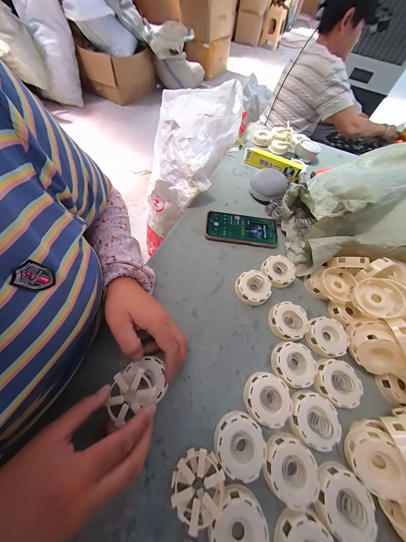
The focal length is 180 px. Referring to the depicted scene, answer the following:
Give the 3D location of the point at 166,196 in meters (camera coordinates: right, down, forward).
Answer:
(-0.108, -0.221, 0.542)

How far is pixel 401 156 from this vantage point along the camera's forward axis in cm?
44.5

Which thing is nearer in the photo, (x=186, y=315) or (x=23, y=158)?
(x=23, y=158)

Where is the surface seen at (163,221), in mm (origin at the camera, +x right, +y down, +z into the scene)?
(-139, -172, 634)

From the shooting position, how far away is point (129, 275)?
0.919 feet

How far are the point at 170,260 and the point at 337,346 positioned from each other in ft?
1.11

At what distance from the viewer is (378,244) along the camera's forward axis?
0.34 m

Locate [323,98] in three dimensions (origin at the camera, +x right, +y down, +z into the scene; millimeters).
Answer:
(555, -788, 833)

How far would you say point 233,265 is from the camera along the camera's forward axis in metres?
0.39

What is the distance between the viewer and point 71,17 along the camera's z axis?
156.9 cm

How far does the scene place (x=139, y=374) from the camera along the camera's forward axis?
238 millimetres

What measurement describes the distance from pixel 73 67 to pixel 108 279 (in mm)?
2772

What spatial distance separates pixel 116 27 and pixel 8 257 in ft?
8.84

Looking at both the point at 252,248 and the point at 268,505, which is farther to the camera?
the point at 252,248

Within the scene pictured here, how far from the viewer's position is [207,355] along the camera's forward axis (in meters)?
0.30

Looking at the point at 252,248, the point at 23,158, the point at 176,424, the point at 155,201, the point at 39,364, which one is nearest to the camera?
the point at 23,158

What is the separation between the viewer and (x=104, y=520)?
0.21m

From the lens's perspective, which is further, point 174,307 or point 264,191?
point 264,191

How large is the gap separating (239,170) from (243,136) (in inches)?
8.01

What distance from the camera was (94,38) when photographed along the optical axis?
1.67m

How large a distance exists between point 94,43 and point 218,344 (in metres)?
2.81

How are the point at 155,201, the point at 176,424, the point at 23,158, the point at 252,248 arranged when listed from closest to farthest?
1. the point at 23,158
2. the point at 176,424
3. the point at 252,248
4. the point at 155,201

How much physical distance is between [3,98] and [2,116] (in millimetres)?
14
